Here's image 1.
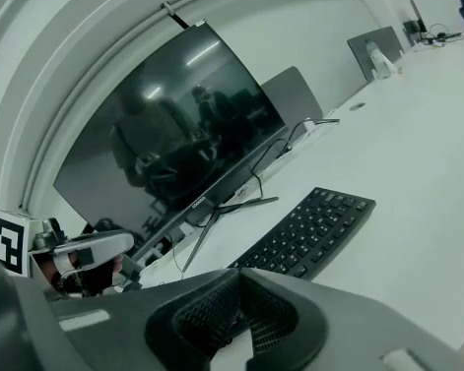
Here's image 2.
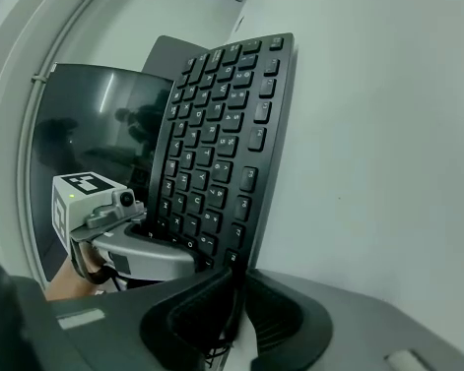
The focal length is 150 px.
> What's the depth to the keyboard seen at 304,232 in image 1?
7.9 inches
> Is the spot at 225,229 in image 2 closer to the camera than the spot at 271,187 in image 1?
yes
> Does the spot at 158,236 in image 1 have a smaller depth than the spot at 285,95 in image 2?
no
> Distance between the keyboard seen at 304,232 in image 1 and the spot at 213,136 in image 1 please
11.3 inches
